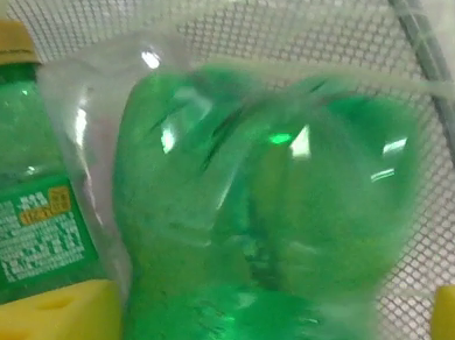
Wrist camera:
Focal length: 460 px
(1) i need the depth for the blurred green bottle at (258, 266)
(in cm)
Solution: 9.9
